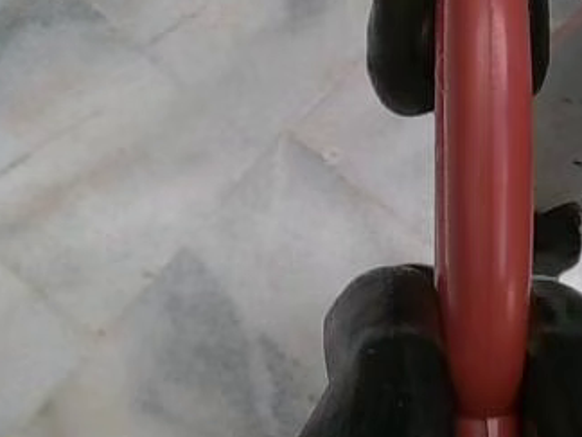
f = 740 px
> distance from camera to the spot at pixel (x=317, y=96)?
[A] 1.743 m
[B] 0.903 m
[B] 0.903 m
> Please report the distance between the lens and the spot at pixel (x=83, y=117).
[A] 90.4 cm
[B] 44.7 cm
[A] 90.4 cm
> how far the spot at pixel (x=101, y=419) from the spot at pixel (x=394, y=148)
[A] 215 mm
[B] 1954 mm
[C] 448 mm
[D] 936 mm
[C] 448 mm
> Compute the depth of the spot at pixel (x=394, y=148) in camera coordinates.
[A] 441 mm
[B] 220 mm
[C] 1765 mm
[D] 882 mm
[D] 882 mm
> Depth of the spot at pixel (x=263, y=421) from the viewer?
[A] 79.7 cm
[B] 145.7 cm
[A] 79.7 cm
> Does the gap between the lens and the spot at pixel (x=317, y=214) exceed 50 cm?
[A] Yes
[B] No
[A] Yes
